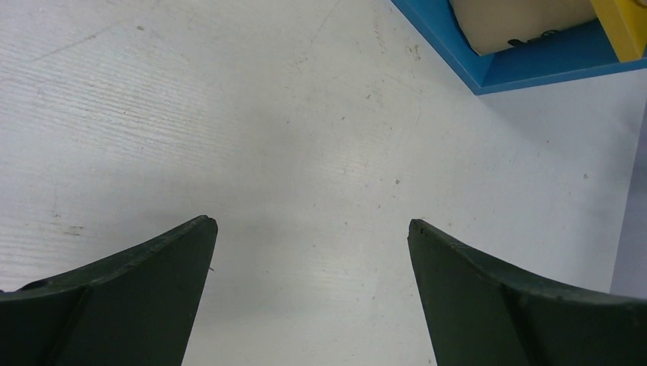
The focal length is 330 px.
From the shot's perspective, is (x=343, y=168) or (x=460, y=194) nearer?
(x=343, y=168)

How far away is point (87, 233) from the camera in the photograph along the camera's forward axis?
20.0 centimetres

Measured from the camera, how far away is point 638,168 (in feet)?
2.02

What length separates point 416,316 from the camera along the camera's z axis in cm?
35.1

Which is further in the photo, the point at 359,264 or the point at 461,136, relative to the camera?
the point at 461,136

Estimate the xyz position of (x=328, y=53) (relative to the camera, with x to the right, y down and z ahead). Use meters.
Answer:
(0.006, -0.110, 0.272)

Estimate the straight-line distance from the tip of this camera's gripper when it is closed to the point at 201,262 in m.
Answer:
0.05

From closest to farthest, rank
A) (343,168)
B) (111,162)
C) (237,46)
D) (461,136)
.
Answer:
(111,162) → (237,46) → (343,168) → (461,136)

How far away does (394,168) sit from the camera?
12.55 inches

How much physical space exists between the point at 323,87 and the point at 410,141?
0.11 metres

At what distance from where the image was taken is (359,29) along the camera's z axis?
0.936ft

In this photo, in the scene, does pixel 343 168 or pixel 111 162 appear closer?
pixel 111 162

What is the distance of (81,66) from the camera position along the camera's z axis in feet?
0.63

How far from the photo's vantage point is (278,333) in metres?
0.27

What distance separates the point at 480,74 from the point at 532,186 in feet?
0.63

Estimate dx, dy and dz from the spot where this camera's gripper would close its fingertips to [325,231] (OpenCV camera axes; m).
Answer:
(0.008, 0.021, 0.136)

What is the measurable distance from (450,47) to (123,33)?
28.3cm

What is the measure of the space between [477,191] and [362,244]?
0.17 m

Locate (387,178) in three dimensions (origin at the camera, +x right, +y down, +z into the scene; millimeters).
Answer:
(63, -9, 315)

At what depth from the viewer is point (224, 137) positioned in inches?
9.31

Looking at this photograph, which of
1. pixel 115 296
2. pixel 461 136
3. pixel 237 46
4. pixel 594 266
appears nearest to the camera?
pixel 115 296

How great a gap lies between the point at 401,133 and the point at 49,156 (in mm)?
271

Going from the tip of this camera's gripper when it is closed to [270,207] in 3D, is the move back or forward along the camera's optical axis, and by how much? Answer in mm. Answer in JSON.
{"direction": "forward", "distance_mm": 109}

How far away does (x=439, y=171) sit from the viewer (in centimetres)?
35.0

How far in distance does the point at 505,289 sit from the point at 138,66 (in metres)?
0.23

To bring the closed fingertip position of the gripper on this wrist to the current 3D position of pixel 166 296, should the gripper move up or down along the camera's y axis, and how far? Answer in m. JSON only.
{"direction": "down", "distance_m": 0.018}

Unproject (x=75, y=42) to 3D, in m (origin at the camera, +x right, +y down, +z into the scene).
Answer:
(-0.143, -0.084, 0.189)
